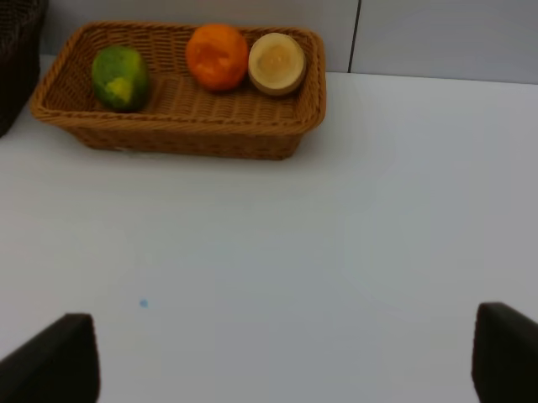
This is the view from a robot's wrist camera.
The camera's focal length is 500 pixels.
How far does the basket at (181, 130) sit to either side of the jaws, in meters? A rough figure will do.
Left 0.09 m

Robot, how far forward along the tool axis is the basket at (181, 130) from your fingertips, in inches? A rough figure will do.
About 15 in

